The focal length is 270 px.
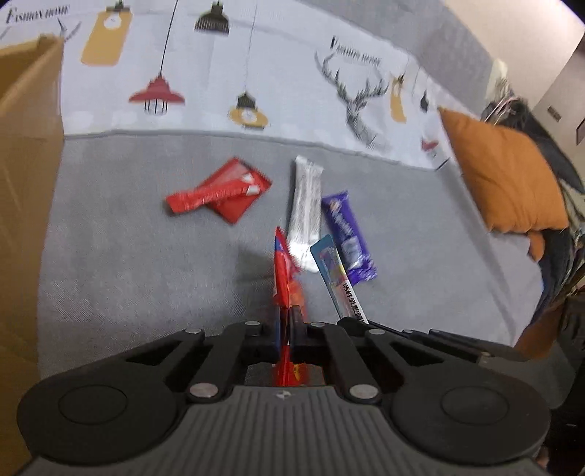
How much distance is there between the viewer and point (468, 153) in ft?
2.056

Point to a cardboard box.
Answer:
(26, 190)

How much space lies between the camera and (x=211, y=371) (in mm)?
69

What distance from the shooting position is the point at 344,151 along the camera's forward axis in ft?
1.421

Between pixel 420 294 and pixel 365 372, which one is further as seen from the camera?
pixel 420 294

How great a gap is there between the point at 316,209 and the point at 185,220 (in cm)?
14.6

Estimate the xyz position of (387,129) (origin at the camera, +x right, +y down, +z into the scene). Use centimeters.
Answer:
(21.9, -25.9, 53.3)

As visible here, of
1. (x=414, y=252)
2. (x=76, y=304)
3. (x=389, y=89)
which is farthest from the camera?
(x=389, y=89)

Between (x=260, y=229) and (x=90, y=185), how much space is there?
18.0cm

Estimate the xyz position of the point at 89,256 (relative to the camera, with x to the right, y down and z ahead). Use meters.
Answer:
(-0.159, 0.008, 0.175)

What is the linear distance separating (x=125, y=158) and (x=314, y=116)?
31.6 cm

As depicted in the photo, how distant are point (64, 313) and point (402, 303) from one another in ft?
1.067

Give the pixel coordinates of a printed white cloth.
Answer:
(256, 73)

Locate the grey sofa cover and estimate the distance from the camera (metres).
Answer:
(139, 264), 0.193 metres

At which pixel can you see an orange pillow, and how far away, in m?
[505, 176], 0.579 m

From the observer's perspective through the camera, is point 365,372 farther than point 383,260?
No

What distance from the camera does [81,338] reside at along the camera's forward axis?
141 millimetres

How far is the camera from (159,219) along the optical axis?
223 mm

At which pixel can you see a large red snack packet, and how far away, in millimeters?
(284,273), 182 millimeters

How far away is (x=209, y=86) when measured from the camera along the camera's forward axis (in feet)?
1.114

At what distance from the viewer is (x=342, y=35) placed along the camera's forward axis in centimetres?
42.2

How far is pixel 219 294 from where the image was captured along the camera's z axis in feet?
0.685
